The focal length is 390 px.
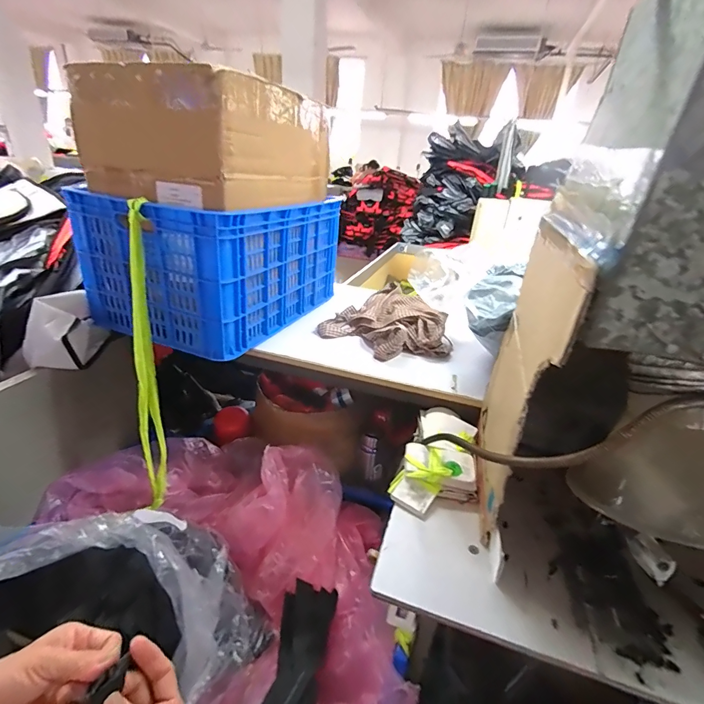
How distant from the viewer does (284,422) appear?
1.031 m

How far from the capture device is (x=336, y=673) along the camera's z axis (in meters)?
0.654

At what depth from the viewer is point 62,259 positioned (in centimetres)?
93.4

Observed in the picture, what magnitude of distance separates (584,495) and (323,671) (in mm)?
535

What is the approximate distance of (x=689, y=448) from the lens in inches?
15.84

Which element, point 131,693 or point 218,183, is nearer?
point 131,693

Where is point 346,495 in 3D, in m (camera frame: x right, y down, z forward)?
(-0.013, 0.357, 0.957)

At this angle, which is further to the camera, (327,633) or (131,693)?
(327,633)

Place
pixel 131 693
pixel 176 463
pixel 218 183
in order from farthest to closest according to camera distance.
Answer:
pixel 176 463 > pixel 218 183 > pixel 131 693

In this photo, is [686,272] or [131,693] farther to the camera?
[131,693]

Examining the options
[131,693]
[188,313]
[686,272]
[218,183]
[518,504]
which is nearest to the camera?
[686,272]

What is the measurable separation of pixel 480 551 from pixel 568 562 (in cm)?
12.5

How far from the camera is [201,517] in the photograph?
89.8cm

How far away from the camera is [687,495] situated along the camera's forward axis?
1.275 ft

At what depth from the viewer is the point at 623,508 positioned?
16.91 inches

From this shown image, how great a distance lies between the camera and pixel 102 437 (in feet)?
3.002

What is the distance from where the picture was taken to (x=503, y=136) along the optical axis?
197.8 cm

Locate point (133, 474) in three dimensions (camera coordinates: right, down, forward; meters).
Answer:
(-0.530, 0.297, 0.937)

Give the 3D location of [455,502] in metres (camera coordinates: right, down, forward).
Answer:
(0.173, 0.250, 0.643)

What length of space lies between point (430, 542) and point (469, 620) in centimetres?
11.5

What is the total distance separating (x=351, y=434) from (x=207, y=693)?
22.57 inches

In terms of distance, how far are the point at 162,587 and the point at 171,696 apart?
0.313 m

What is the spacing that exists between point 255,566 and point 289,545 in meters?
0.082
